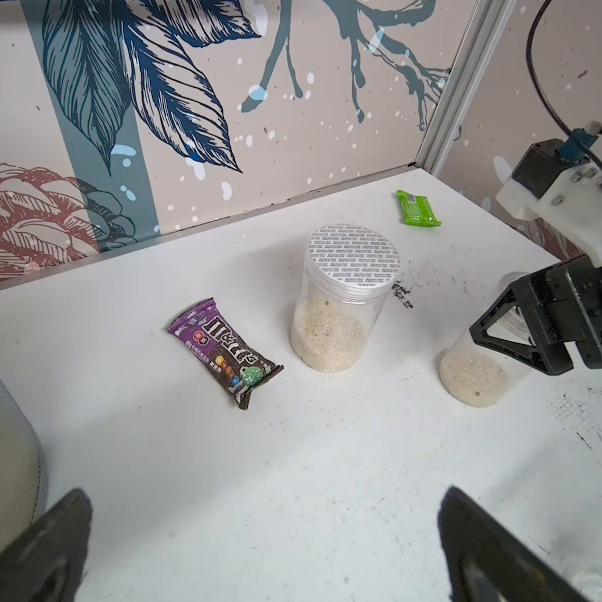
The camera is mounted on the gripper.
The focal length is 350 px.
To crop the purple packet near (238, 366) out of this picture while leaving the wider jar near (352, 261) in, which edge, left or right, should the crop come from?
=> left
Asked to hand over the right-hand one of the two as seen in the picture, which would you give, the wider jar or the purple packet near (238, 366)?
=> the wider jar
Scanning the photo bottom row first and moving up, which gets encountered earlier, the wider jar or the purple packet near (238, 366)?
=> the purple packet
